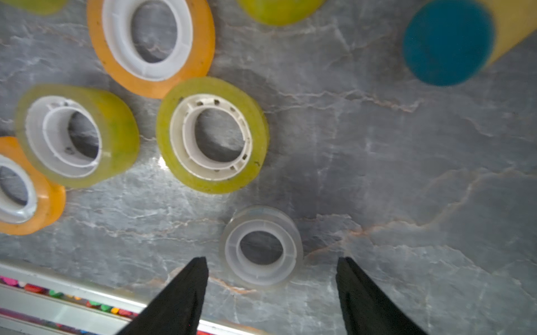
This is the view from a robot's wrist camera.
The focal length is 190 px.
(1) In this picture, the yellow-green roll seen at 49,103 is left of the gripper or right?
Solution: Left.
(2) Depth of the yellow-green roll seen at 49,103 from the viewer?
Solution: Approximately 0.086 m.
